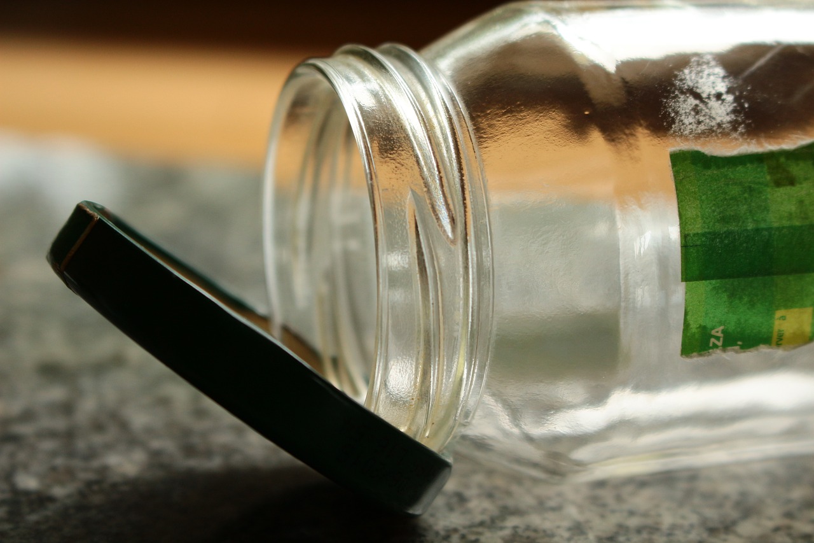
The length of the screw thread on jar neck seen at (392, 218) is about 58 millimeters.
A ruler laid along the jar lid seen at (240, 361) would read about 60 millimeters.
A string stretched from the screw thread on jar neck seen at (392, 218) to the jar lid seen at (240, 361) would measure 29 millimeters.
